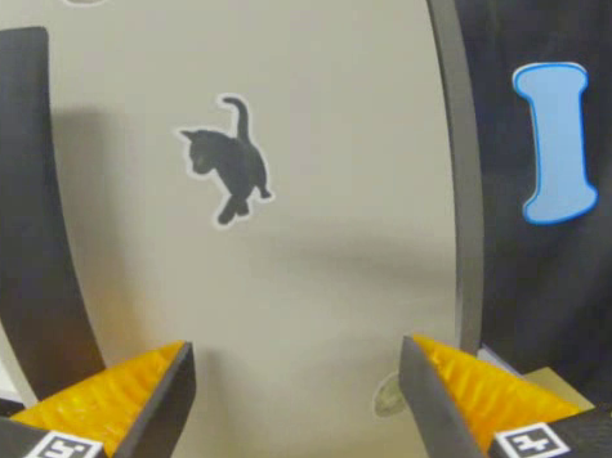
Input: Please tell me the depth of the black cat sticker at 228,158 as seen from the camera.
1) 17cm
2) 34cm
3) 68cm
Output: 1
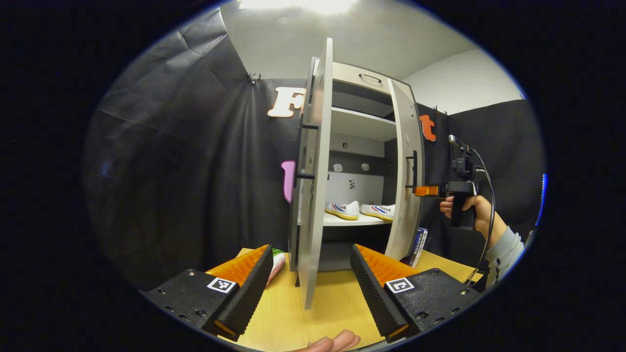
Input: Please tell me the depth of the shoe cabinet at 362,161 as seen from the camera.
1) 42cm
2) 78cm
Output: 2
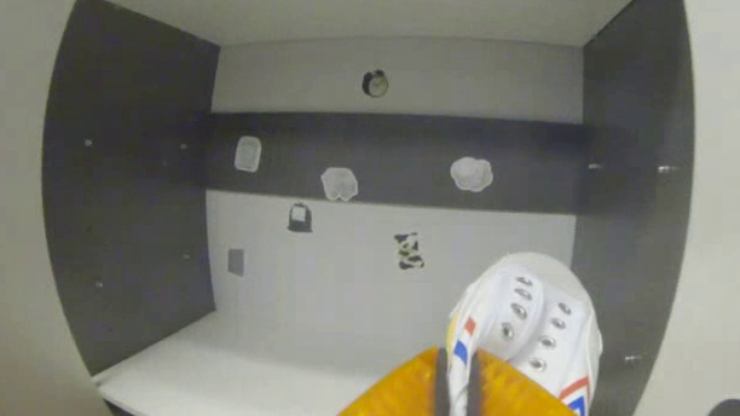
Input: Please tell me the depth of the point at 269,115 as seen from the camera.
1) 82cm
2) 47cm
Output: 2
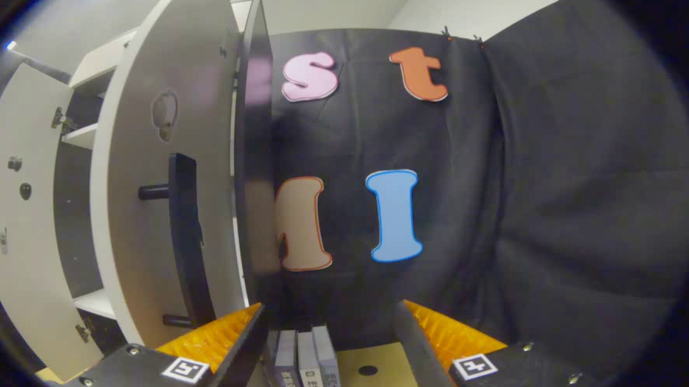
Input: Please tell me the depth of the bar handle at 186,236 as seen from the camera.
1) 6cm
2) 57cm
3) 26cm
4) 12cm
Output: 4
